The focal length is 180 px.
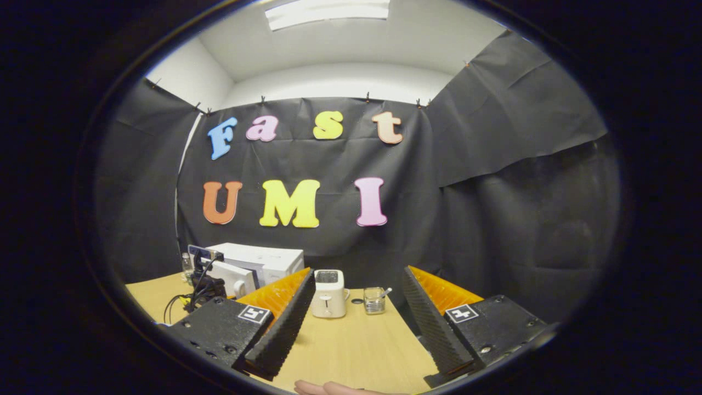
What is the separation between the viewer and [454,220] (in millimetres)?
851

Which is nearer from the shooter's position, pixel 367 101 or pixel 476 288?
pixel 476 288

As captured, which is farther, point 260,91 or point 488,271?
point 260,91

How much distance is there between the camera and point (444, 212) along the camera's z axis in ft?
3.11

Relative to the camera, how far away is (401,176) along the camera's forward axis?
1019 mm

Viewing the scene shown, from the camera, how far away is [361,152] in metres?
1.03

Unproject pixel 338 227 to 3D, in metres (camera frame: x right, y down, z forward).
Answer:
(-0.082, 0.163, 0.955)

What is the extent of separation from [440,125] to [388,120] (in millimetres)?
363

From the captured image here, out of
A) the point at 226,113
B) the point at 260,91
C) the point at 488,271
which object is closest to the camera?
the point at 488,271

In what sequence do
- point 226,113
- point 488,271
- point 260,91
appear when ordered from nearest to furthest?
1. point 488,271
2. point 226,113
3. point 260,91

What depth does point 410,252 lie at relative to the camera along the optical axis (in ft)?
3.10

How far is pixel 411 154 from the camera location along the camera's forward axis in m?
1.05

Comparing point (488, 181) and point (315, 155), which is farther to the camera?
point (315, 155)

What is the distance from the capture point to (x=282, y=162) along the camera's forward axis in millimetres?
995

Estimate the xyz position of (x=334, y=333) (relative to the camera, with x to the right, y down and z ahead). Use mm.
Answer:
(-63, 484, 413)

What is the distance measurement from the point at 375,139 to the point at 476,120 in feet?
2.10

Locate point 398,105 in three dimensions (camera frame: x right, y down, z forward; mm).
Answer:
(348, -833, 1136)

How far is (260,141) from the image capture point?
986 millimetres

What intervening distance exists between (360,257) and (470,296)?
0.91 m

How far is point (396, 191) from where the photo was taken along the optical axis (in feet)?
3.31

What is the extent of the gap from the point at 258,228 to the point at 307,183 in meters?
0.42

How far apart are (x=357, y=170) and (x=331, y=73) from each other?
1.16 m

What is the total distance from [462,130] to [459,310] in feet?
3.31
